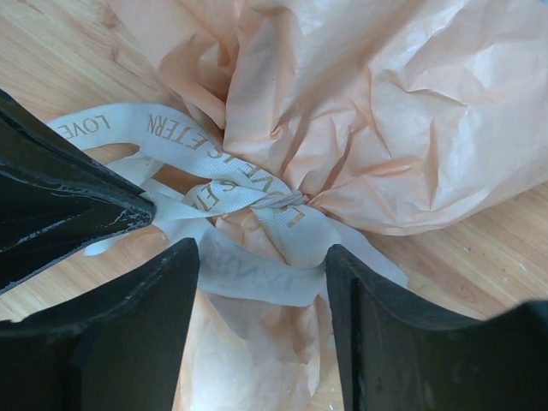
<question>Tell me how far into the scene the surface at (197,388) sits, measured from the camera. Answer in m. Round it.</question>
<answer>0.16 m</answer>
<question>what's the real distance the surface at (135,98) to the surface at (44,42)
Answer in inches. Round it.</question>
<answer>3 in</answer>
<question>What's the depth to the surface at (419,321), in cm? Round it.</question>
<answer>7 cm</answer>
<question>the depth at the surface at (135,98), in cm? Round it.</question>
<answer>23 cm</answer>
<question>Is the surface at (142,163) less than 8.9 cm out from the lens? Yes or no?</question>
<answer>No</answer>
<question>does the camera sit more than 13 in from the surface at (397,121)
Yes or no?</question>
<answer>No</answer>
